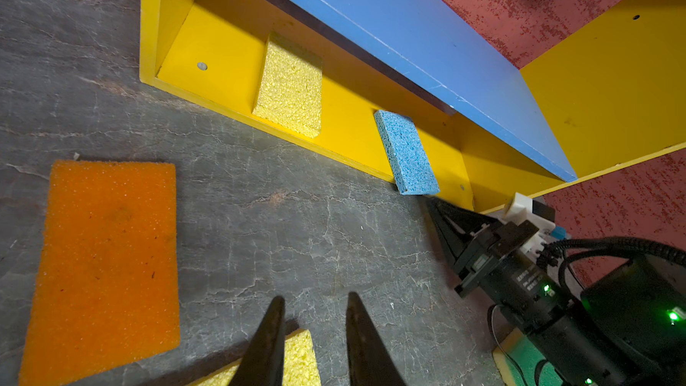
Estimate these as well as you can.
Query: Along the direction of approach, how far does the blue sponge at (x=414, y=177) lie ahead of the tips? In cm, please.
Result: Approx. 24.2 centimetres.
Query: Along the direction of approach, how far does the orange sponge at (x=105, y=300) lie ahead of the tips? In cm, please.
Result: Approx. 3.5 centimetres.
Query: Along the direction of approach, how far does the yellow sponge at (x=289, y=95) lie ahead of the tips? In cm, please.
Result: Approx. 22.5 centimetres.
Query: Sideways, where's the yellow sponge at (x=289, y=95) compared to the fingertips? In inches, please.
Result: Approximately 1.2 inches left.
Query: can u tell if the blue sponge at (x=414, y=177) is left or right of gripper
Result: Right for the blue sponge at (x=414, y=177).
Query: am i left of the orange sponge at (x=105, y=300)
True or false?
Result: False.
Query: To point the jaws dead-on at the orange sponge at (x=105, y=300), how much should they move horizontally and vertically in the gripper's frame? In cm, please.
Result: Move the gripper 12.0 centimetres left and 4.5 centimetres down.
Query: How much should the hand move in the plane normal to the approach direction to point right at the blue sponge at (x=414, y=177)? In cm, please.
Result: To center the blue sponge at (x=414, y=177) on the tool axis, the gripper moves 13.4 centimetres right and 9.0 centimetres down.
